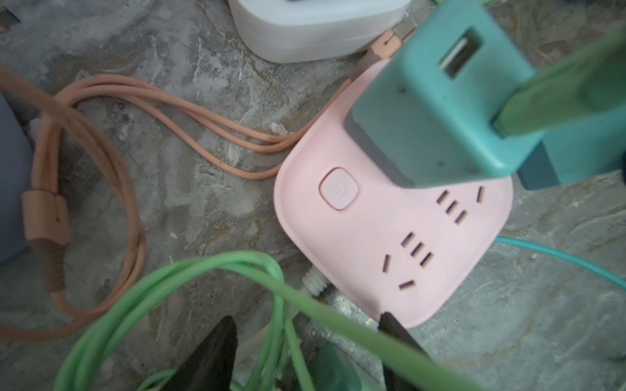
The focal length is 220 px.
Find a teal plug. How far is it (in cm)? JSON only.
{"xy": [418, 121], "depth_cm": 5.8}
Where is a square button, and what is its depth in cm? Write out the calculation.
Position in the image: (337, 186)
Endpoints: (326, 176), (352, 201)
Size in pixels = √((352 − 326)² + (201 − 176)²) = 36 px
Actual size ≈ 1.5 cm
Distance from the camera = focal length × actual size ÷ size in pixels = 220 × 1.5 ÷ 36 = 9.2 cm
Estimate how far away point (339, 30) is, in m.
0.103
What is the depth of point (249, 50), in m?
0.123
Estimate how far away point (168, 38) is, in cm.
11.7
